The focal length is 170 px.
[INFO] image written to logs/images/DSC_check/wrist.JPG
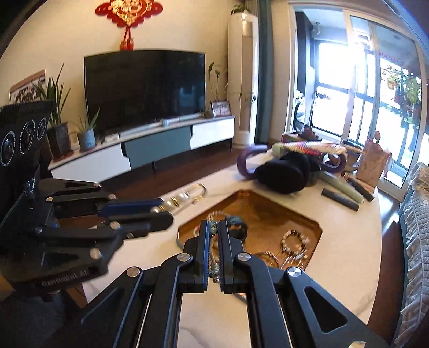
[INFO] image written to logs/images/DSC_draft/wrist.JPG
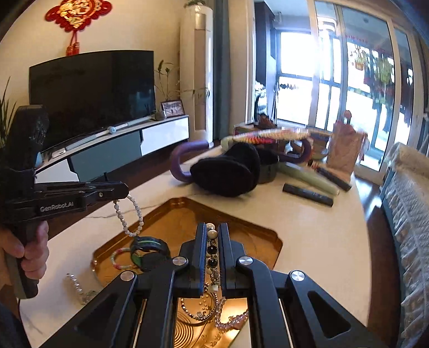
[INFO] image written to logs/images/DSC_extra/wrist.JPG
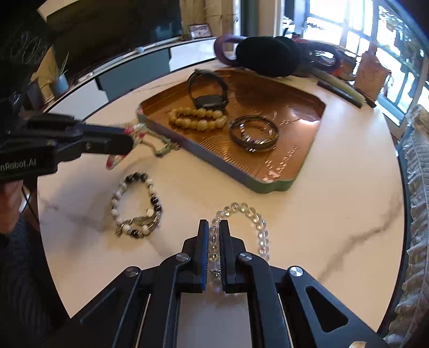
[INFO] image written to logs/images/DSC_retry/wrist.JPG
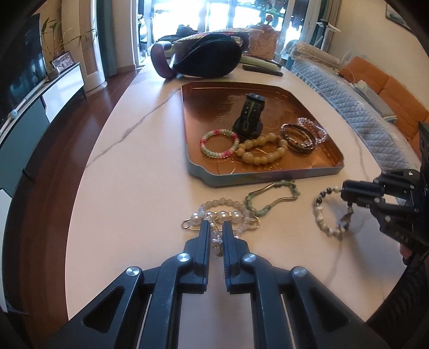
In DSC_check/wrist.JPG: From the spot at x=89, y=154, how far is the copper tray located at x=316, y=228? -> approx. 1.220 metres
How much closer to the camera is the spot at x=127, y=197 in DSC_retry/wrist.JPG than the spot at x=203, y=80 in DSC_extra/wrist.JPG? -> 0.150 metres
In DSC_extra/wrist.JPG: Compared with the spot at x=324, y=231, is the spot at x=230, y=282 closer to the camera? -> yes
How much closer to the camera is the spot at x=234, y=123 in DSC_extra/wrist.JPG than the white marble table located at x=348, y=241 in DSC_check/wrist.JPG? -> 0.081 metres
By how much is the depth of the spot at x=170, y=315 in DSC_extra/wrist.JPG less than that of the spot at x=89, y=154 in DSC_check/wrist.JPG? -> 0.804 metres
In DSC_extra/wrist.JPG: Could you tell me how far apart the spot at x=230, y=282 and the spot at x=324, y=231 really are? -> approx. 0.111 metres
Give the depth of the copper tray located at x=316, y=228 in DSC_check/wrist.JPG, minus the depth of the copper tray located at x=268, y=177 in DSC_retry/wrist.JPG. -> 0.148 metres
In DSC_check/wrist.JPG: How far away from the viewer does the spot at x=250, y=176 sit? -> approx. 0.522 metres
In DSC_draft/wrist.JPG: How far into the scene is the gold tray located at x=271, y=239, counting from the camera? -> approx. 0.277 metres
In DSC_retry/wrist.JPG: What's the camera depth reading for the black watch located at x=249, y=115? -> approx. 0.185 metres
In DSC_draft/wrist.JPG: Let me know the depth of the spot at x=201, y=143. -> approx. 0.480 metres
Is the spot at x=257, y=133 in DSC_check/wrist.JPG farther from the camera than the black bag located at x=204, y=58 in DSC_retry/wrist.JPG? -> yes
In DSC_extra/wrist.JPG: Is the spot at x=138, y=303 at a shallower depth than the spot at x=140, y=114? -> yes
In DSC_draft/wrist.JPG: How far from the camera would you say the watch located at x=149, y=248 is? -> approx. 0.198 metres
